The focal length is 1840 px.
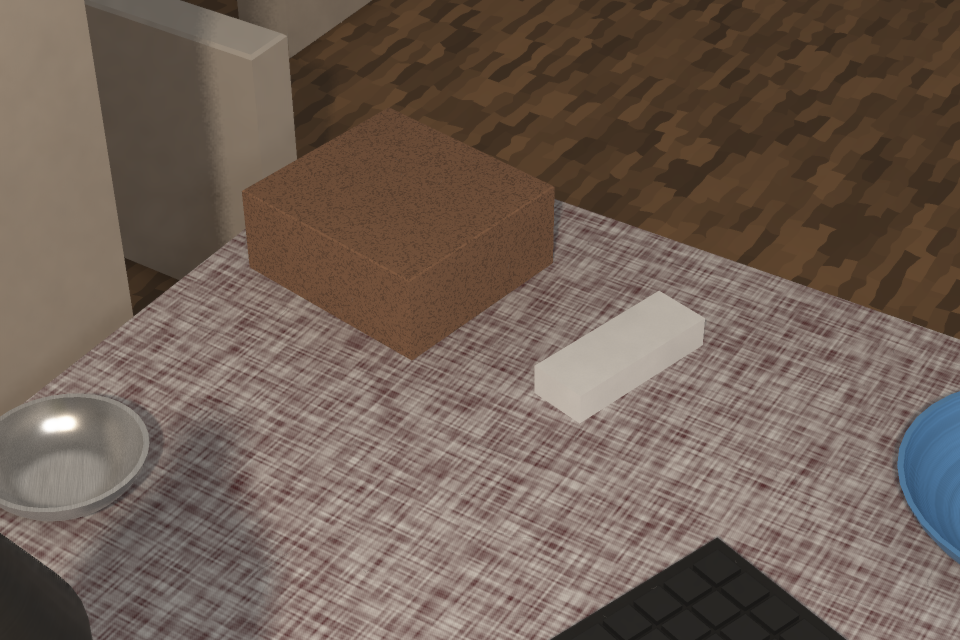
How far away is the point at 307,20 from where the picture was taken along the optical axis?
2648 mm

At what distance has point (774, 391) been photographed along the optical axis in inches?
39.28

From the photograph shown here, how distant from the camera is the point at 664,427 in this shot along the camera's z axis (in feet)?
3.199

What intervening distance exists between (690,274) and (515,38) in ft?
5.432

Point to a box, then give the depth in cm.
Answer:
(399, 230), 102.2 cm

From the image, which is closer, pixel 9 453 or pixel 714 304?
pixel 9 453

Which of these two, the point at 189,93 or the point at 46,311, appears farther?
the point at 189,93

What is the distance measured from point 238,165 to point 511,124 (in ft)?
1.841

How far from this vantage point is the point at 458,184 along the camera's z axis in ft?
3.471

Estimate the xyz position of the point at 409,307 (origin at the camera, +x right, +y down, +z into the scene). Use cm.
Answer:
(-3.8, -0.7, 99.6)

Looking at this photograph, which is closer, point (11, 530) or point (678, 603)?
point (678, 603)

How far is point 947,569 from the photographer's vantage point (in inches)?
35.11

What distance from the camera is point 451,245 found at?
3.316 ft

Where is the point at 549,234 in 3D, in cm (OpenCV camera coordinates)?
(4.1, -5.0, 107.4)

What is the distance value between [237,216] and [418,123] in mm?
1015

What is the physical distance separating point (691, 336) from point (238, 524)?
0.898 ft

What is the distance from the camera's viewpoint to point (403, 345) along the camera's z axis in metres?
1.018

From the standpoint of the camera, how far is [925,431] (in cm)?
92.6
